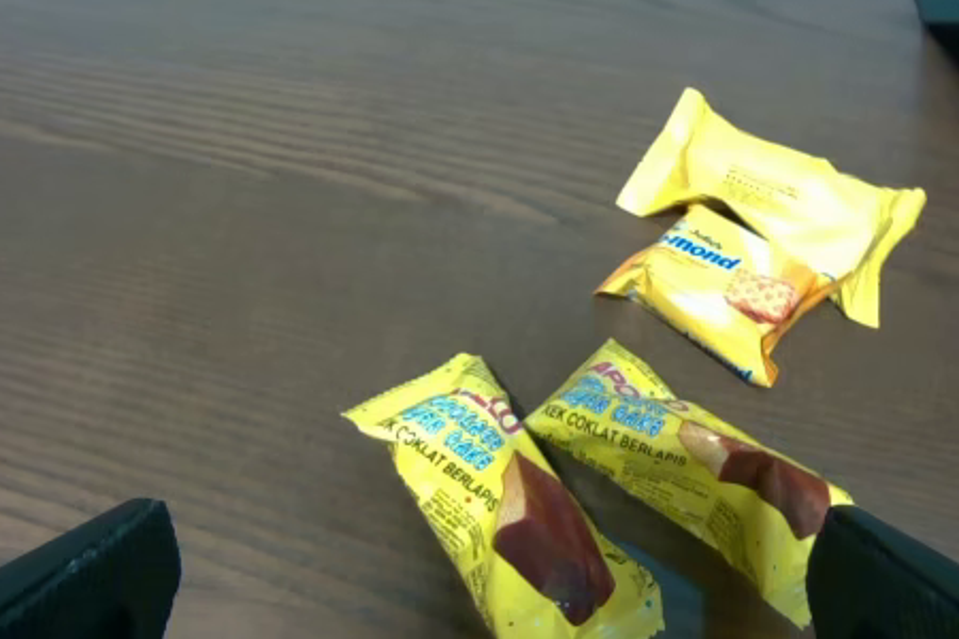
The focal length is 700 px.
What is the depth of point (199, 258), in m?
0.294
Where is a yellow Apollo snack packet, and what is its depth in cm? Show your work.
Position in the image: (836, 218)
Edges: (654, 142), (886, 254)
Size in the image = √((886 - 654)² + (254 - 142)²) = 258 px
Real size ≈ 10.9 cm
Distance = focal length · real size / size in the image = 700 · 10.9 / 258 = 29.6 cm
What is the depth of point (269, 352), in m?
0.264
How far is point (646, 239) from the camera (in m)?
0.311
